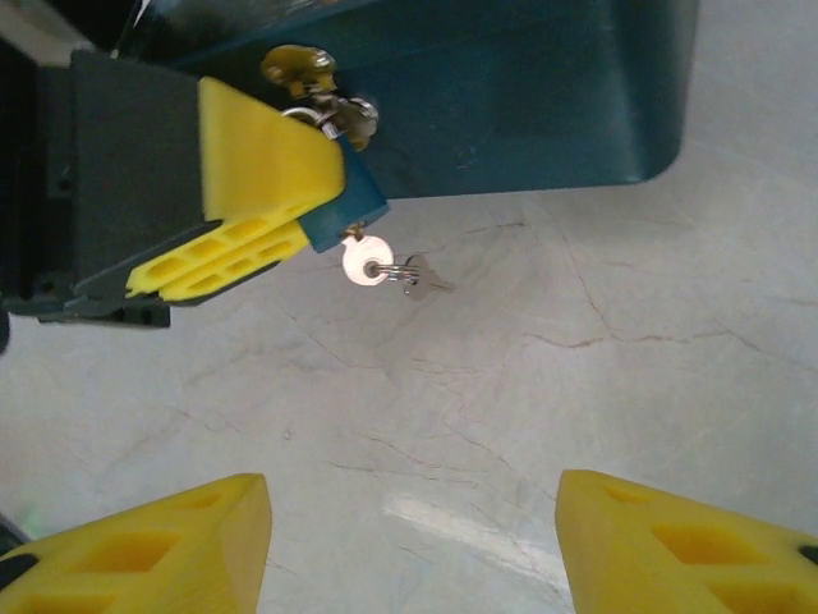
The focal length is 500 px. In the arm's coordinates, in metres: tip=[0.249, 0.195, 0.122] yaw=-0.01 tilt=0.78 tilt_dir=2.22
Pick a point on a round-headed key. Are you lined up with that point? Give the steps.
Round-headed key: at (367, 266)
Where the gripper would land if lowered straight down: (566, 433)
Error right in the image ≈ -0.034 m
Error up in the image ≈ 0.054 m
Image right, in the arm's axes = (cos(yaw), sin(yaw)) = (cos(-0.01), sin(-0.01)) = (1.000, -0.010)
Image up, in the arm's axes = (-sin(yaw), cos(yaw)) = (0.010, 1.000)
Move = error right * image right + error up * image up = -0.034 * (1.000, -0.010) + 0.054 * (0.010, 1.000) = (-0.033, 0.054) m
Target = tip + move = (0.249, 0.195) + (-0.033, 0.054) = (0.216, 0.249) m
Distance to move = sqrt((-0.033)^2 + 0.054^2) = 0.063 m
Lined up (within 0.02 m)? 0.063 >= 0.02, so no
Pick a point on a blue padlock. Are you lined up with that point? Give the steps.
Blue padlock: at (348, 218)
Where the gripper would land if lowered straight down: (566, 433)
Error right in the image ≈ -0.035 m
Error up in the image ≈ 0.066 m
Image right, in the arm's axes = (cos(yaw), sin(yaw)) = (cos(-0.01), sin(-0.01)) = (1.000, -0.010)
Image up, in the arm's axes = (-sin(yaw), cos(yaw)) = (0.010, 1.000)
Move = error right * image right + error up * image up = -0.035 * (1.000, -0.010) + 0.066 * (0.010, 1.000) = (-0.034, 0.066) m
Target = tip + move = (0.249, 0.195) + (-0.034, 0.066) = (0.215, 0.261) m
Distance to move = sqrt((-0.034)^2 + 0.066^2) = 0.074 m
Lined up (within 0.02 m)? 0.074 >= 0.02, so no
